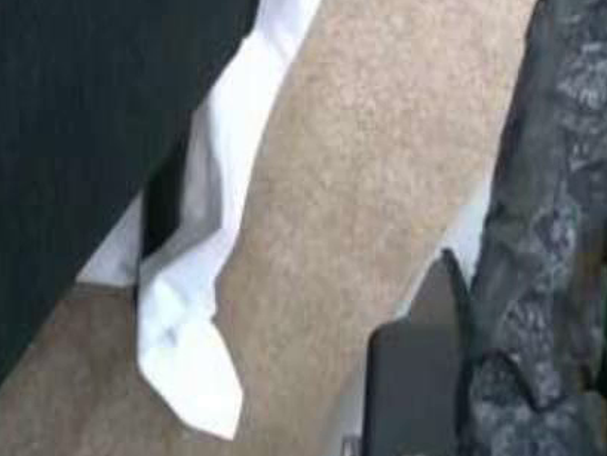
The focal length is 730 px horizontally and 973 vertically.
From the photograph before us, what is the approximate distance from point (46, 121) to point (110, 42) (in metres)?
0.030

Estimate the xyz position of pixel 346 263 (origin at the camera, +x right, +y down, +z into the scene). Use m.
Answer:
(0.034, 0.021, 0.556)

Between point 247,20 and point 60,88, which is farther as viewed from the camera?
point 247,20

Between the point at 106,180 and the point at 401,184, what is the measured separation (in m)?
0.350

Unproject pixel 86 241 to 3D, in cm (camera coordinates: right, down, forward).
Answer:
(-8.1, 0.5, 29.1)

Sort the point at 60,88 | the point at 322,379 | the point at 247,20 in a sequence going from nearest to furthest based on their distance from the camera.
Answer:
the point at 60,88 < the point at 247,20 < the point at 322,379

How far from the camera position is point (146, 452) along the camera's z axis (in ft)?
1.527

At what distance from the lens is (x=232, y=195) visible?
0.428m

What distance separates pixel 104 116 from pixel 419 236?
14.26 inches

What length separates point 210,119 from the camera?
1.352ft

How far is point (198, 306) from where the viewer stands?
47.2cm

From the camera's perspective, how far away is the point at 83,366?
0.479 metres

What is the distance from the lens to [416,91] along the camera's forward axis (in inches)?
25.48

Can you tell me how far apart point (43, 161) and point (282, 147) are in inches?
14.01

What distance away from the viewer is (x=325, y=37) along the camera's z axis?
0.644m

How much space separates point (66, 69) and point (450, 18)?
20.80 inches

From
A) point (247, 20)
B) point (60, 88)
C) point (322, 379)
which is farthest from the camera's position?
point (322, 379)

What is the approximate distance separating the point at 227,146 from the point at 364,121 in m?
0.222

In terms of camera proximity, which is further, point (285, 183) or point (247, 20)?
point (285, 183)

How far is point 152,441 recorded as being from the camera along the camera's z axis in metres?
0.469

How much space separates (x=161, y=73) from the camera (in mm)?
291

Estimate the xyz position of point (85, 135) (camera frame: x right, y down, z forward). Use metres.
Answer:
(-0.071, -0.022, 0.256)
